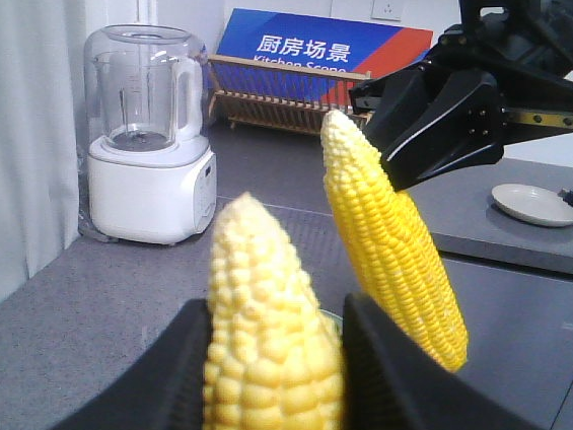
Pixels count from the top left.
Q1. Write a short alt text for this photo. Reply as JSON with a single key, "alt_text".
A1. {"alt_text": "Yellow textured robot fingers and a black robotic hand in front of a grey kitchen counter with a white blender-like appliance and a blue and red sign."}

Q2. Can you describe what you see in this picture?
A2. Yellow, textured gripper fingers are in the foreground, with a black robotic hand at the upper right, in front of grey counters holding a white appliance with a clear jug, a white plate and a blue and red sign reading 'Kitchen Scene'.

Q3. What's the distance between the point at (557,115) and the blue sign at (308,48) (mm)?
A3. 1232

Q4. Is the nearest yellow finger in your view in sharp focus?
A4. No, it's blurry.

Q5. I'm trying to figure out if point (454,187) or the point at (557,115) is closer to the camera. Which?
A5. point at (557,115)

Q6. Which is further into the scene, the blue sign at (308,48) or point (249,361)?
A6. blue sign at (308,48)

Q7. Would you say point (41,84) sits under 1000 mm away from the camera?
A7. yes

